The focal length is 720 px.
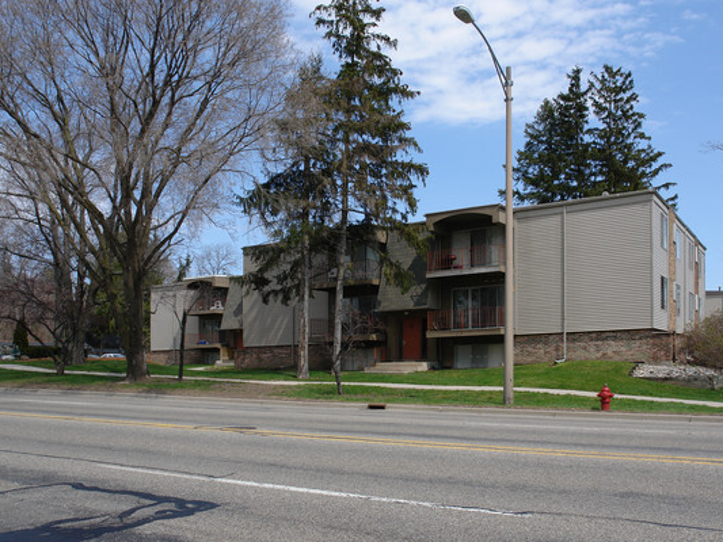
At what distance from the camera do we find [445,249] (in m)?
34.2

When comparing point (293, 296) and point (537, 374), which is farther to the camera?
point (293, 296)

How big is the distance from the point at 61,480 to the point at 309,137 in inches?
808

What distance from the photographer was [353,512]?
6.28 metres

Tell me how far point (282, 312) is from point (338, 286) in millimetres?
10573

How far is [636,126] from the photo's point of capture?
53.3 metres

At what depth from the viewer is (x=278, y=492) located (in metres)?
7.16

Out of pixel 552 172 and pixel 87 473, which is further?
pixel 552 172

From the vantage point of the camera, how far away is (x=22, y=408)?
17405 millimetres

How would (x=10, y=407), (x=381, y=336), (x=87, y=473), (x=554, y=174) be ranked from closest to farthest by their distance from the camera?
(x=87, y=473)
(x=10, y=407)
(x=381, y=336)
(x=554, y=174)

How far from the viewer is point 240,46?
25.4m

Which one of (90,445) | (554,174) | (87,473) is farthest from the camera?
(554,174)

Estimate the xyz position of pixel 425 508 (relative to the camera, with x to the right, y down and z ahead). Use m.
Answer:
(0.57, 2.11, 6.35)

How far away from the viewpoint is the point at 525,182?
55233 millimetres

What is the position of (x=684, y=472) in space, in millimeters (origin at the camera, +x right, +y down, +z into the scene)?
(3563, 2224, 7789)

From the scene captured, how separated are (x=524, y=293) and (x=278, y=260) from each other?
36.7ft

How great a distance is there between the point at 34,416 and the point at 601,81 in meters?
50.3

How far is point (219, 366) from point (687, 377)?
29.9 m

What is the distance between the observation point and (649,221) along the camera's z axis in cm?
2942

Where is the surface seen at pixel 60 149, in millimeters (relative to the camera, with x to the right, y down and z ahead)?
(-10400, -4199, 25237)

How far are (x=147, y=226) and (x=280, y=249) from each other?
648 centimetres

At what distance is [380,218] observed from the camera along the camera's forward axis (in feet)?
101

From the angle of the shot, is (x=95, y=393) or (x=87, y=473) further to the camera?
(x=95, y=393)
